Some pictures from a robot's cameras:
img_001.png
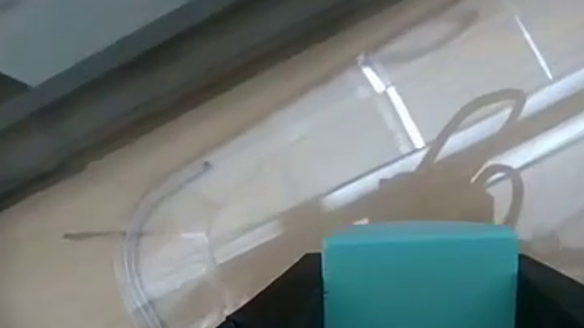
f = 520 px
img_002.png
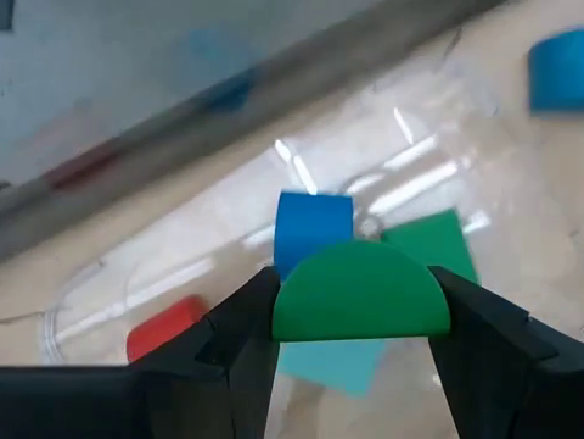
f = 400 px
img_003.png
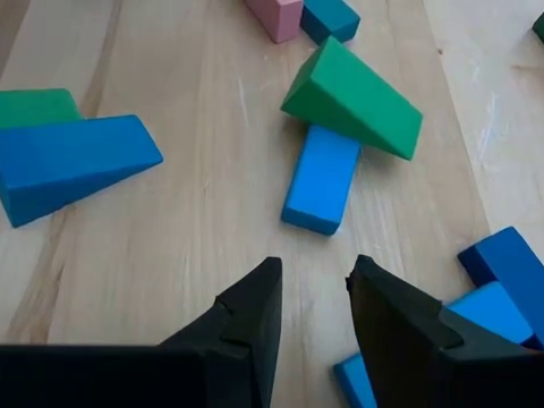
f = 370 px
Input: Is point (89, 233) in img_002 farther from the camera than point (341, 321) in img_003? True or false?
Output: True.
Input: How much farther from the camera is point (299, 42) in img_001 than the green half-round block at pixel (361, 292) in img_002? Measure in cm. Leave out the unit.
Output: 7.4
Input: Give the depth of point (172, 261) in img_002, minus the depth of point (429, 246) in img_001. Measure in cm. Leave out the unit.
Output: 9.2
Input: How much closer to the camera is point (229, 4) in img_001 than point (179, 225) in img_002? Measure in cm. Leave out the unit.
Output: 3.5
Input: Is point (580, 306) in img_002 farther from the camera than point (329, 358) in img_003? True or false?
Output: True.
